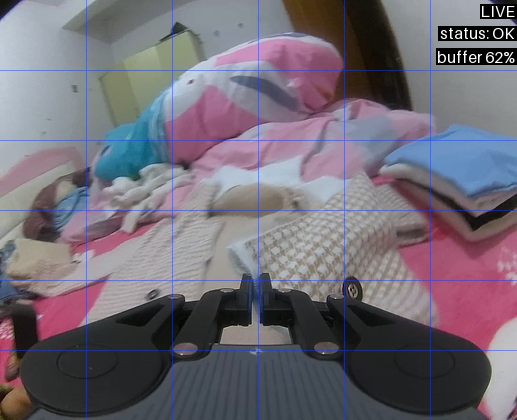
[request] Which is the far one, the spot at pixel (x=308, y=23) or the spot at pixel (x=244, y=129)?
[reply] The spot at pixel (x=308, y=23)
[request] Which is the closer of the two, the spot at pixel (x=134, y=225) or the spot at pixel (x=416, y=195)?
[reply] The spot at pixel (x=416, y=195)
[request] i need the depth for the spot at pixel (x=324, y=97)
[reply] 71.0 cm
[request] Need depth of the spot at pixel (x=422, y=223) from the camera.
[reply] 28.7 cm
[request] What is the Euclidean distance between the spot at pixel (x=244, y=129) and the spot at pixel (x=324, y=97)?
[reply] 29.2 cm
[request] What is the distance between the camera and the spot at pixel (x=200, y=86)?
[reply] 68.8 cm
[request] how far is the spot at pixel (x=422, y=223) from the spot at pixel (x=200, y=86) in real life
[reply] 73.6 cm
